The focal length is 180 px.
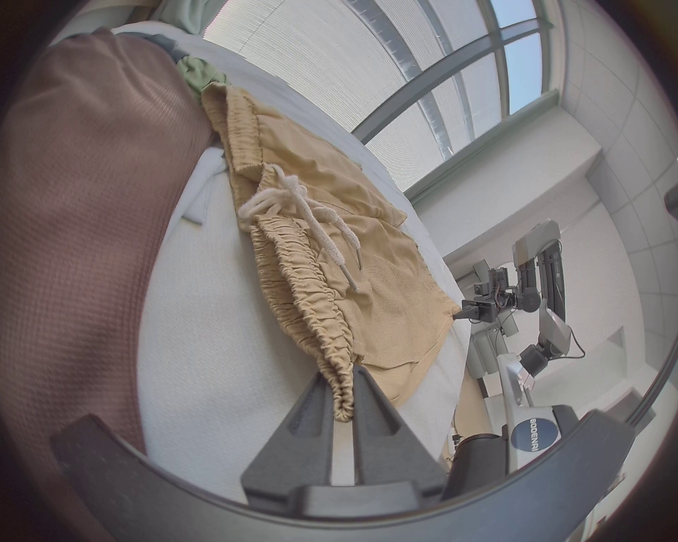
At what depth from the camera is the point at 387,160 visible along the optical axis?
153.5 centimetres

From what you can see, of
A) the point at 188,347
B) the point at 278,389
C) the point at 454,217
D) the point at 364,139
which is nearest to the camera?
the point at 188,347

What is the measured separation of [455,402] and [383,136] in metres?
1.725

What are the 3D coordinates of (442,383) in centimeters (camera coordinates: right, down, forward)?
(16.1, 17.2, 23.3)

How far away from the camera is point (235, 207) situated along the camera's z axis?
0.123m

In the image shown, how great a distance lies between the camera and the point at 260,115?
13.3 cm

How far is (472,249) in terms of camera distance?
2066 mm

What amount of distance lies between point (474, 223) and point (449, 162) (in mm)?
719

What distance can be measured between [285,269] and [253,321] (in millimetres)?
36

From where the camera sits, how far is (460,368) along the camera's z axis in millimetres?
337

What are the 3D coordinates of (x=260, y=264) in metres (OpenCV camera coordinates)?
(-0.045, -0.004, 0.100)

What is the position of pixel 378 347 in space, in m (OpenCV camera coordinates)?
(0.034, 0.065, 0.150)

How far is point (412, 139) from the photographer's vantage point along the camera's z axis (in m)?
1.372

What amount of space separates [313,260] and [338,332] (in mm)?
43

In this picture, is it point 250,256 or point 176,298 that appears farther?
point 250,256

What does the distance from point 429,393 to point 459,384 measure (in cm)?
18.0

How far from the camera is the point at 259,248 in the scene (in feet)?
0.341

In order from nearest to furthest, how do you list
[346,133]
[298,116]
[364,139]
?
[298,116], [346,133], [364,139]

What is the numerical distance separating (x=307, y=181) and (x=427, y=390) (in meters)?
0.280

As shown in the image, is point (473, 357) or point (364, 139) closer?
point (364, 139)

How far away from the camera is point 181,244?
0.273 ft

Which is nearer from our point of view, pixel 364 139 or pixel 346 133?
pixel 346 133

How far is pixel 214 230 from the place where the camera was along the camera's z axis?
104 mm
